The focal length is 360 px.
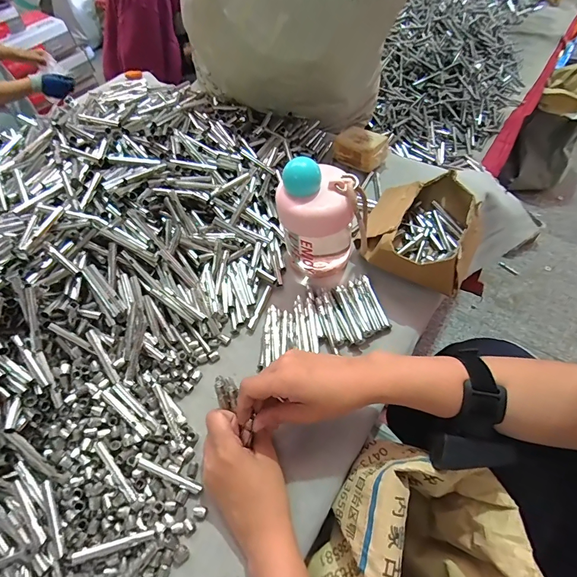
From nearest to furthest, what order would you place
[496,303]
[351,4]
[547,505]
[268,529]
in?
1. [268,529]
2. [547,505]
3. [351,4]
4. [496,303]

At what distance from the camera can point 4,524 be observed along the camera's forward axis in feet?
1.122

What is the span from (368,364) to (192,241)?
0.946ft

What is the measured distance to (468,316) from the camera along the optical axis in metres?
1.175

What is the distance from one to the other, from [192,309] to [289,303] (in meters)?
0.124

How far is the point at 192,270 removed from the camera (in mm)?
494

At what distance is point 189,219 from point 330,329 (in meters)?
0.254

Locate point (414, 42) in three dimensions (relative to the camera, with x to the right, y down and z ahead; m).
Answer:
(0.342, -0.670, 0.960)

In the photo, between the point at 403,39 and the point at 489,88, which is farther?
the point at 489,88

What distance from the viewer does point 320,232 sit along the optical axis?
1.329 feet

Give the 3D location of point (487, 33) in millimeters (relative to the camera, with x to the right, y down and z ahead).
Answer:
(654, -840, 1156)

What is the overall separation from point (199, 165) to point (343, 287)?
281mm

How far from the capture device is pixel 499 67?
1150 millimetres

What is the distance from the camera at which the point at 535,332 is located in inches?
44.72

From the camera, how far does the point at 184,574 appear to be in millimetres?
324

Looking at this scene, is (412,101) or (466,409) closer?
(466,409)

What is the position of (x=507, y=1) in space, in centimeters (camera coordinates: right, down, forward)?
(100.5, -131.8, 160.7)

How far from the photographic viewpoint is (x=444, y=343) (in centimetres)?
113.2

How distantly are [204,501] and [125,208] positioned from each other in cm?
35.0

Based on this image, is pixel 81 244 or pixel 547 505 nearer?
pixel 547 505

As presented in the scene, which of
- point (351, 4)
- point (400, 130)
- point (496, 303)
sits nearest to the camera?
point (351, 4)

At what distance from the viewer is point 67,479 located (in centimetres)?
35.2

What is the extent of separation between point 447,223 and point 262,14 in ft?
1.288
